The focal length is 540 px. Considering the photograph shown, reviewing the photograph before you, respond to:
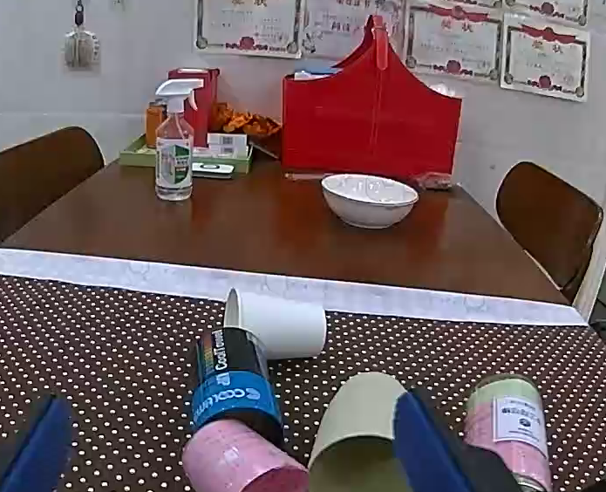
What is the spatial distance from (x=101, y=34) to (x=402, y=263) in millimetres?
1058

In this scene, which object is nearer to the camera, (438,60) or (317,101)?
(317,101)

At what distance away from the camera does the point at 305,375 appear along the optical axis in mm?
506

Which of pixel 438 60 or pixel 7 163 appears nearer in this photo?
pixel 7 163

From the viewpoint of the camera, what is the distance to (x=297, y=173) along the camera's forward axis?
1193 mm

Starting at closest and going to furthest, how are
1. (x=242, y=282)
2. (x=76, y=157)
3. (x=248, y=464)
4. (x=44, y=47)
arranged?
(x=248, y=464), (x=242, y=282), (x=76, y=157), (x=44, y=47)

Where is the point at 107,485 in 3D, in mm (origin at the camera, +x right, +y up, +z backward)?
(-139, -176, -346)

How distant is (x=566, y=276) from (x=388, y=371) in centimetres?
64.3

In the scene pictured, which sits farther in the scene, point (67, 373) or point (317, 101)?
point (317, 101)

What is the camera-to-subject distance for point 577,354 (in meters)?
0.58

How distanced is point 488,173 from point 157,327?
3.888 ft

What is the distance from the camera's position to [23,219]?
0.90 m

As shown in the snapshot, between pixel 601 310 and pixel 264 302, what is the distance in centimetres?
248.0

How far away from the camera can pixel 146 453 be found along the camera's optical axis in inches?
15.07

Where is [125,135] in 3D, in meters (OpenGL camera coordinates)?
(-0.491, 0.312, -1.418)

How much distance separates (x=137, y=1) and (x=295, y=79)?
1.669 ft

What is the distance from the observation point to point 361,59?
1.16m

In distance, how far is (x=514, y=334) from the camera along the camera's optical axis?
2.010ft

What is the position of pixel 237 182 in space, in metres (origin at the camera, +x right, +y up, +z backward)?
(-0.133, 0.130, -1.090)

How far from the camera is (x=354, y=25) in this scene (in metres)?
1.32

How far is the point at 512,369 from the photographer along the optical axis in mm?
547

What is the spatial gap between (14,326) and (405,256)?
555mm

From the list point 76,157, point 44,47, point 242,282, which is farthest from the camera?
point 44,47
